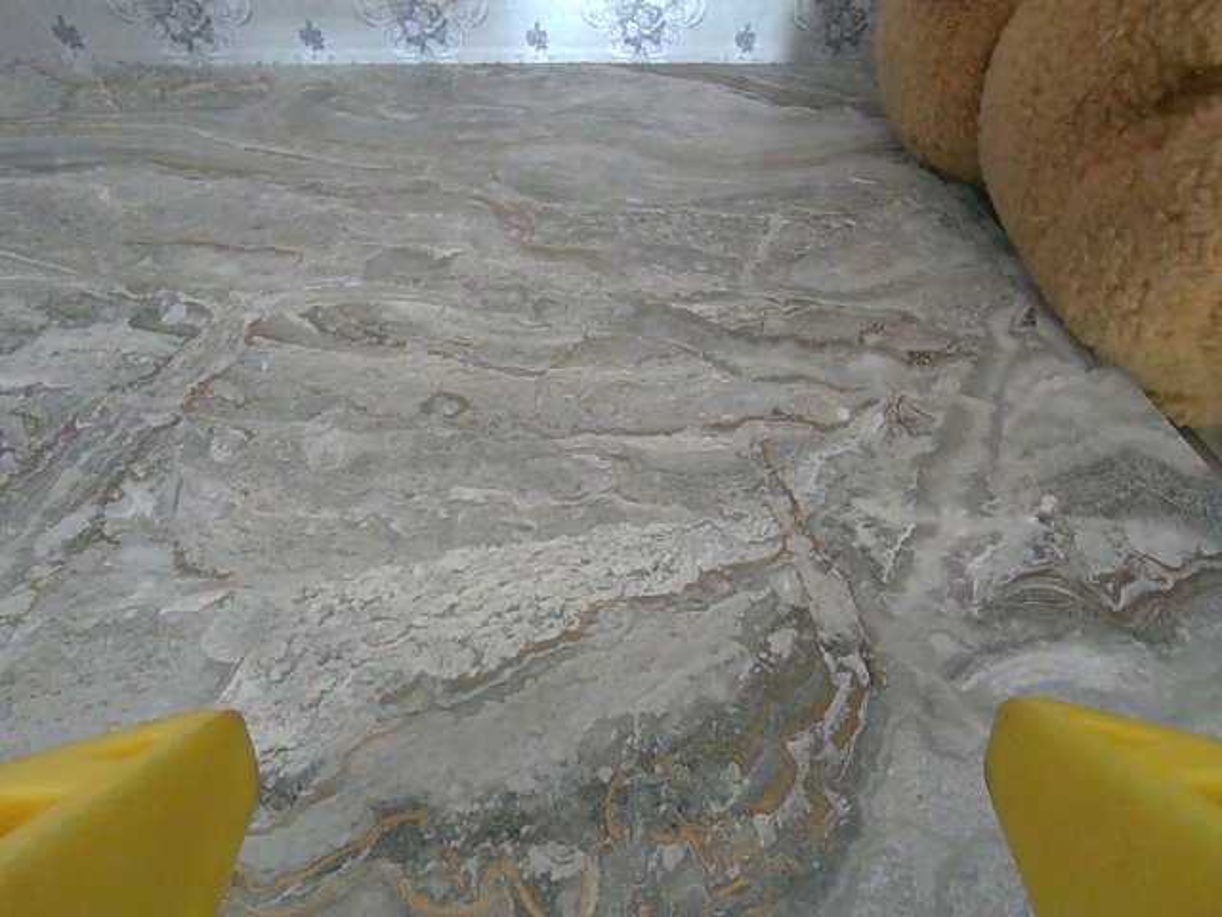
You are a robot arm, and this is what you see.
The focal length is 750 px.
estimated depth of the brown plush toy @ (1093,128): 22.8 centimetres.
